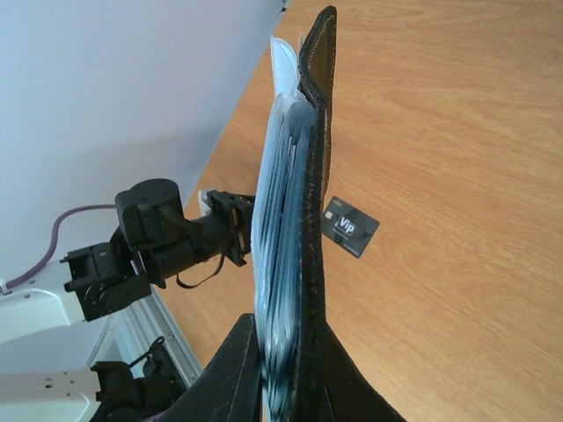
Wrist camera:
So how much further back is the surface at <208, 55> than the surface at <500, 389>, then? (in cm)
Around 39.7 centimetres.
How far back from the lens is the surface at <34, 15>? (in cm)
Around 52.4 centimetres.
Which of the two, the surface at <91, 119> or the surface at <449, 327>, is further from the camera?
The surface at <91, 119>.
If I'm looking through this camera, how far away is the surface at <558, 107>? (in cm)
Around 33.5 centimetres.
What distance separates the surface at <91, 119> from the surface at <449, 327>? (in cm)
Around 65.4 centimetres.
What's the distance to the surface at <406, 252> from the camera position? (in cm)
Around 39.6 centimetres.
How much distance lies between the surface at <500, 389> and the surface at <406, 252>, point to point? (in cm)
Around 15.3 centimetres.
